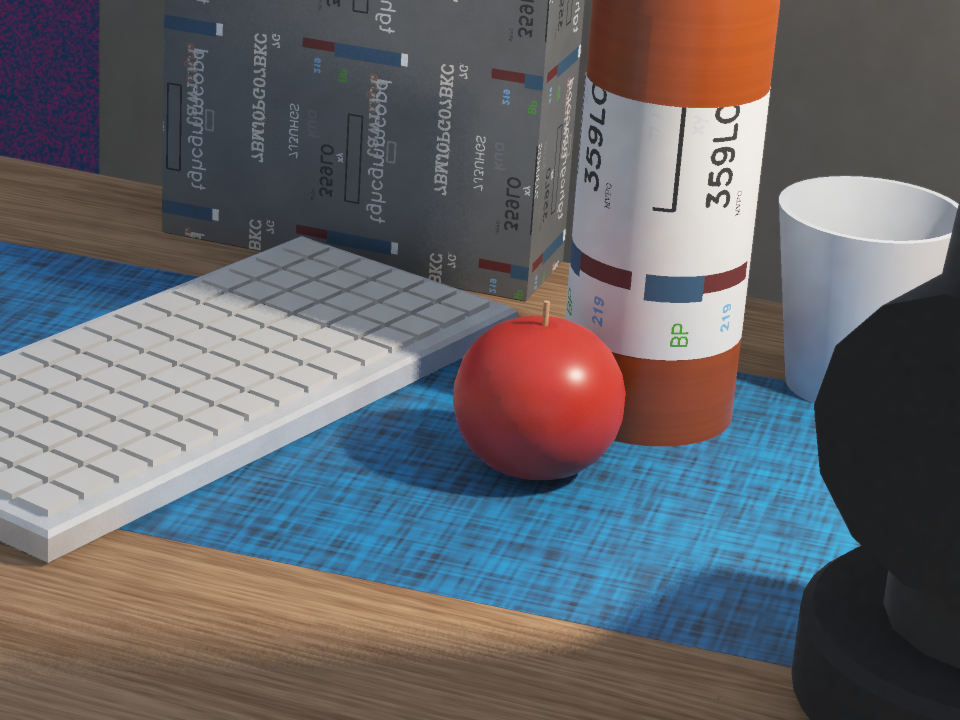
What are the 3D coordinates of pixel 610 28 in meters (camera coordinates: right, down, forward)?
(0.052, -0.132, 0.983)

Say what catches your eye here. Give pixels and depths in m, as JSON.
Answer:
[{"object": "keyboard", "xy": [210, 383], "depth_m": 1.030}]

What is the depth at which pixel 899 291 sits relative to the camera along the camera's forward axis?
1.053m

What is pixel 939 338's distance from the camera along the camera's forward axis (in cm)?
76.7

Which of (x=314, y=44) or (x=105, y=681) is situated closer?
(x=105, y=681)

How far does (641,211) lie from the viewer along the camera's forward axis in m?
1.000

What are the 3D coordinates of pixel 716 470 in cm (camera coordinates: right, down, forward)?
(9.8, 4.6, 102.3)

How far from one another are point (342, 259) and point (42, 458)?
0.250 metres

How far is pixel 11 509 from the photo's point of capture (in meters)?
0.923

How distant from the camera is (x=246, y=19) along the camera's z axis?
1171 millimetres

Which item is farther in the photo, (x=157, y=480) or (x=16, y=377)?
(x=16, y=377)

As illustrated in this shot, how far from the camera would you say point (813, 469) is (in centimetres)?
103.0

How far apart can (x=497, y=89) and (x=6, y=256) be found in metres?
0.253

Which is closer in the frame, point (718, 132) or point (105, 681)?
point (105, 681)

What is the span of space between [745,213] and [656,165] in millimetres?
49

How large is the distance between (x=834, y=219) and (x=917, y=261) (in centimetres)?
7.6

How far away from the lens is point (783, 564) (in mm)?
952

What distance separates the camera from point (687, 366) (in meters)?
1.028
